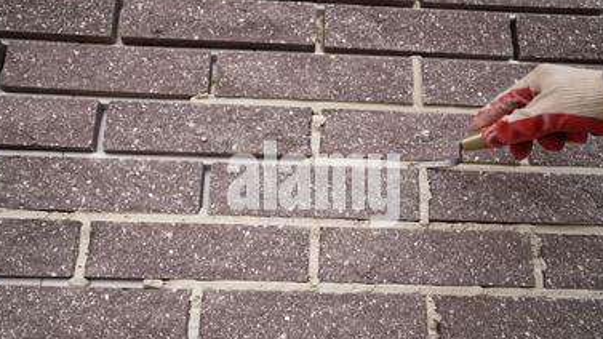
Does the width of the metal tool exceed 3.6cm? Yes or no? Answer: no
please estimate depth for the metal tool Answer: 81.0cm
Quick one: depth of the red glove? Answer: 72.1cm
